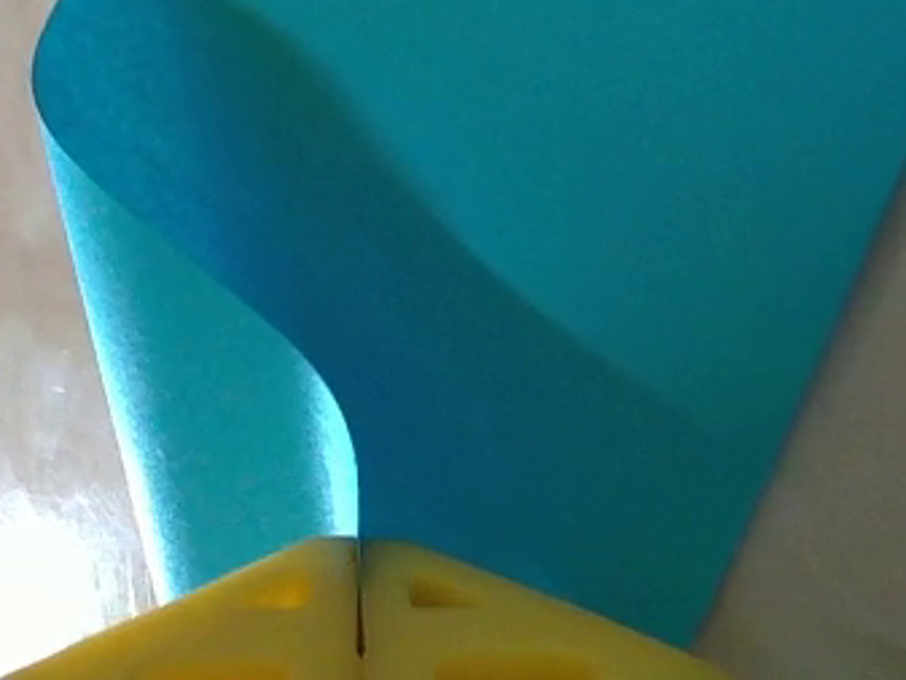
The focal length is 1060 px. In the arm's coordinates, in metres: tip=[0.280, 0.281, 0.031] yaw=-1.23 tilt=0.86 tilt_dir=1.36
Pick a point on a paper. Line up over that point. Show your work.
Paper: at (697, 25)
Spot straight below the gripper: (490, 537)
Gap right in the picture ≈ 0.022 m
Gap up in the picture ≈ 0.050 m
Picture right, in the arm's axes = (cos(yaw), sin(yaw)) = (cos(-1.23), sin(-1.23)) = (0.334, -0.942)
Picture up, in the arm's axes = (-sin(yaw), cos(yaw)) = (0.942, 0.334)
Move = gap right × picture right + gap up × picture up = 0.022 × (0.334, -0.942) + 0.050 × (0.942, 0.334) = (0.054, -0.004) m
New position = tip + move = (0.280, 0.281) + (0.054, -0.004) = (0.334, 0.277) m
Distance to move = √(0.054² + (-0.004)²) = 0.054 m
Lined up before moving (within 0.02 m)? 0.054 ≥ 0.02, so no
